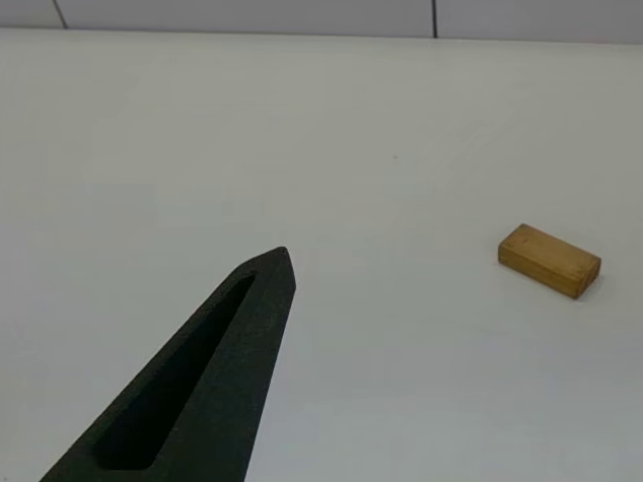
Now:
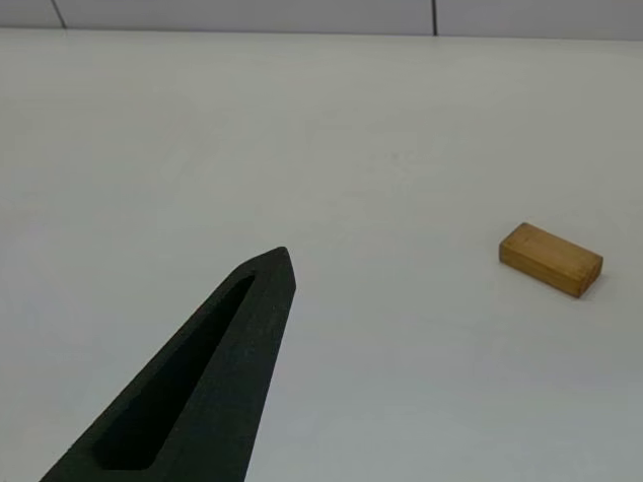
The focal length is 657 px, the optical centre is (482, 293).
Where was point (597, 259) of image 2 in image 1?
[596, 260]
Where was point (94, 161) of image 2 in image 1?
[95, 160]
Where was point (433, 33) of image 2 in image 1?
[434, 36]
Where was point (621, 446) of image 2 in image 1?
[620, 447]
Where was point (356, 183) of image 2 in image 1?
[356, 183]
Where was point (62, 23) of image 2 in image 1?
[63, 23]
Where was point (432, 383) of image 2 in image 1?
[432, 382]
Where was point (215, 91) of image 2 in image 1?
[216, 92]
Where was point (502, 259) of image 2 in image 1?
[500, 259]
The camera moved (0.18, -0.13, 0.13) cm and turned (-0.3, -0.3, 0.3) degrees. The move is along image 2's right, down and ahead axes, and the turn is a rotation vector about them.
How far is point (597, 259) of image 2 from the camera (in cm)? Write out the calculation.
In image 1: (596, 260)
Lens distortion: small
With the camera's turn undone = (596, 260) rotated by (0.3, 0.3, -0.3) degrees = (599, 256)
Disparity in y = 256 − 259 = -3 px, too small to triangulate
Estimated depth ≈ 39.8 cm
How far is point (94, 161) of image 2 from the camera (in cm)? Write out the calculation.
In image 1: (95, 160)
Lens distortion: small
With the camera's turn undone = (95, 160) rotated by (0.3, 0.3, -0.3) degrees = (99, 159)
Disparity in x = 99 − 94 = 5 px, too small to triangulate
Estimated depth ≈ 50.6 cm
